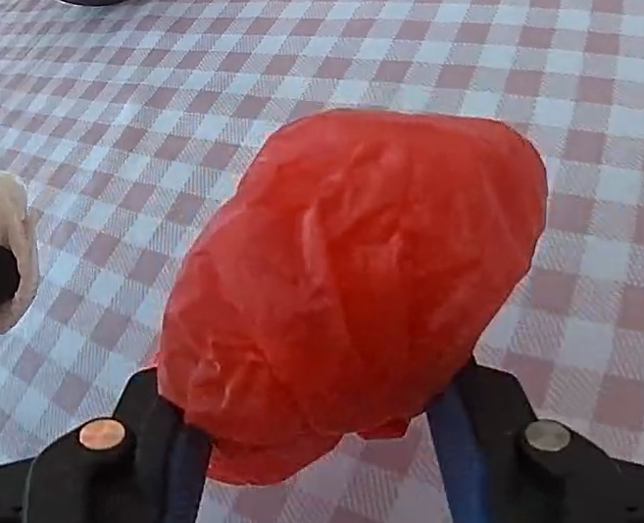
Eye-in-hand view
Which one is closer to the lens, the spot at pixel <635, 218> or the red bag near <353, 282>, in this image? The red bag near <353, 282>
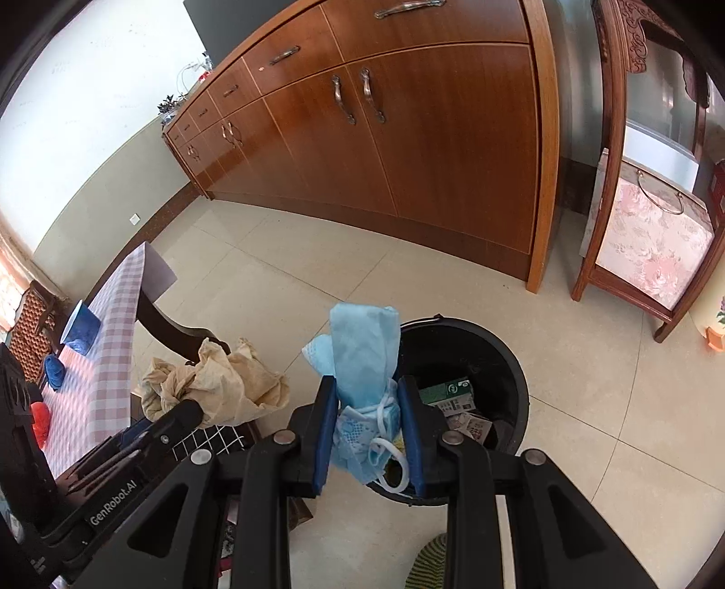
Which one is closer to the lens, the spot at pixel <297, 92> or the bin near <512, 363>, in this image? The bin near <512, 363>
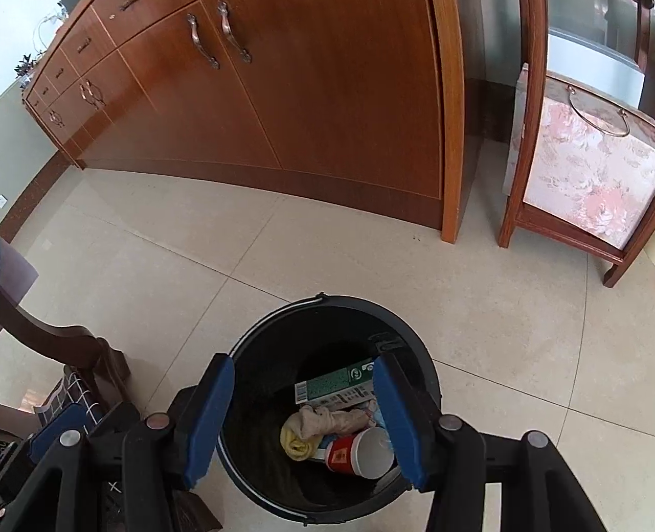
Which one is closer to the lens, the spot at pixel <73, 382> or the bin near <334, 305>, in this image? The bin near <334, 305>
